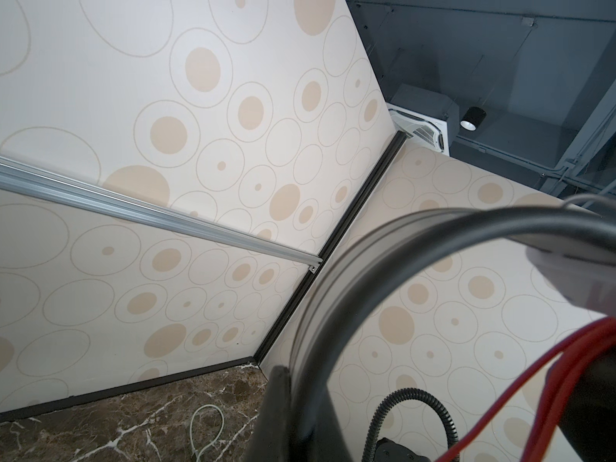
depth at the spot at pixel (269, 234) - 72.1 centimetres
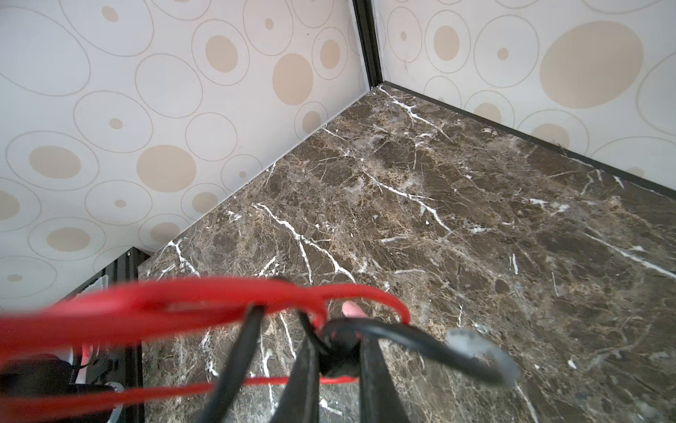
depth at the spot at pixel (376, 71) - 64.8 centimetres
